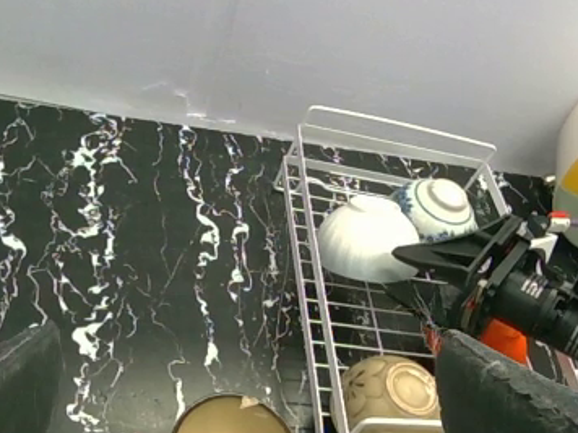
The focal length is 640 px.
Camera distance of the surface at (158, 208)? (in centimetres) It's 75.3 centimetres away.
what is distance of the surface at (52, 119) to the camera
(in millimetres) That's 798 millimetres.
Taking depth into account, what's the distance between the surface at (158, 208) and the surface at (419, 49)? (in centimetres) I'd say 40.5 centimetres.
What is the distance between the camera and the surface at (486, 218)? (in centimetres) I'd estimate 94.6 centimetres.
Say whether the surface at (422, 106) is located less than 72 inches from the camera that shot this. yep
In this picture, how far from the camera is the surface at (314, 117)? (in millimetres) I'd estimate 917 millimetres.
